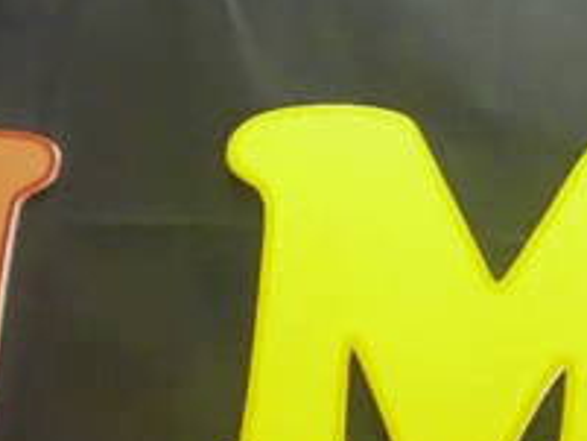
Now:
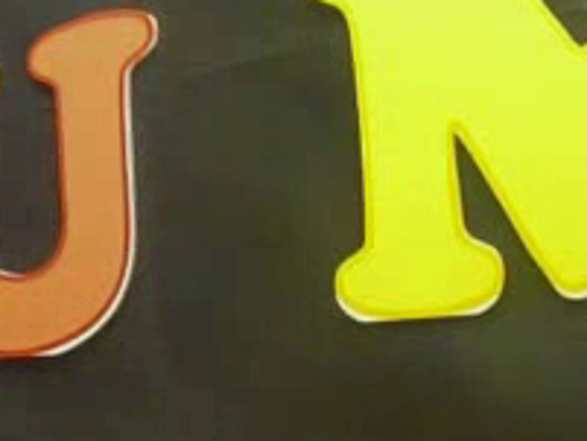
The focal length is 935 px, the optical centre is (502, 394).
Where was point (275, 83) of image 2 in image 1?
[175, 252]
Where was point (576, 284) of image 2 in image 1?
out of view
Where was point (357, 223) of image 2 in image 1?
[236, 421]
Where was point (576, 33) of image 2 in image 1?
[494, 266]
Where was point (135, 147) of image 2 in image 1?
[11, 285]
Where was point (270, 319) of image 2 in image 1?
out of view
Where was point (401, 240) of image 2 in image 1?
out of view
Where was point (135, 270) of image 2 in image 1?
out of view
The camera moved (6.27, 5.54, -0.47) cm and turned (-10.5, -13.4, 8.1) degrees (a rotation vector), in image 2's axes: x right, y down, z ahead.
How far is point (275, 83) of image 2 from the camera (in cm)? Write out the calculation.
Match in image 1: (175, 252)
Lens distortion: too large to triangulate
Depth by eye ≈ 65.8 cm
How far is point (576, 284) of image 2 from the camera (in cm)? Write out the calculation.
Match in image 1: out of view, so can't triangulate
Depth by eye ≈ 64.7 cm
